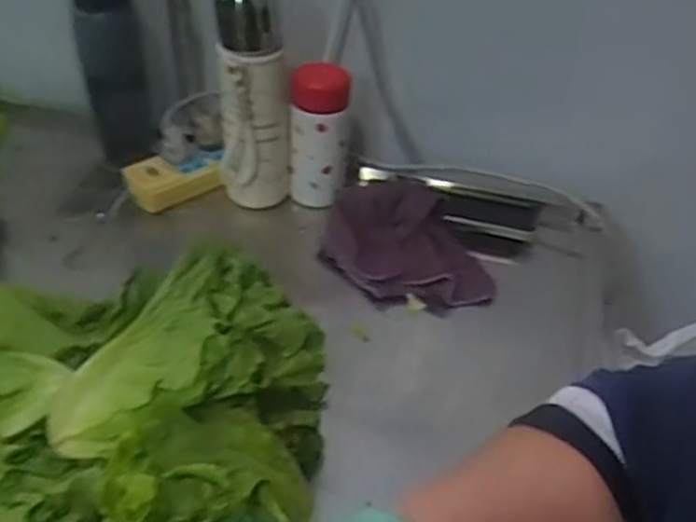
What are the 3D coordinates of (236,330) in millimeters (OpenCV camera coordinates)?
(-77, 48, 491)

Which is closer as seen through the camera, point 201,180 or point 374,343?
point 374,343

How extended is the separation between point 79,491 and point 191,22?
0.601 m

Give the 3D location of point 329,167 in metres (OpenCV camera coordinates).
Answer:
(-0.021, -0.110, 0.832)

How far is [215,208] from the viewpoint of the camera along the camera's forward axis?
32.50 inches

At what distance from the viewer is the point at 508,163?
821 mm

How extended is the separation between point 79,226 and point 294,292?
265mm

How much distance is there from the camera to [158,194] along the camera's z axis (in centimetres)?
82.3

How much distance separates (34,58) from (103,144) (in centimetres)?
17.1

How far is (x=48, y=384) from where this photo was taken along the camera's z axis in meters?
0.541

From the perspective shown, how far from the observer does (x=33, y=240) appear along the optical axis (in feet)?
2.606

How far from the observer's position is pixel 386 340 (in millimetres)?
683

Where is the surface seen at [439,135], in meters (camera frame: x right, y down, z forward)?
(0.109, -0.149, 0.842)

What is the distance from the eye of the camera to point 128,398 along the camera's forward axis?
0.473 m

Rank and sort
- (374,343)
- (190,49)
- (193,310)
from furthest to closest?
(190,49)
(374,343)
(193,310)

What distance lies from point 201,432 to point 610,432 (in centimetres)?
24.7

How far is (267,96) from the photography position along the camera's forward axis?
761mm

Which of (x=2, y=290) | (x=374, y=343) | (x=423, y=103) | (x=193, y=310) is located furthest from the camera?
(x=423, y=103)

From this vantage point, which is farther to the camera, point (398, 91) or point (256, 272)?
point (398, 91)

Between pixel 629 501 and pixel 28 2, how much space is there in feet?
2.996

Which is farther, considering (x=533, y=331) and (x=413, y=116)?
(x=413, y=116)

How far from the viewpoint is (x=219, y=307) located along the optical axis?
509mm

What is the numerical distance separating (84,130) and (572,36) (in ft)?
2.236
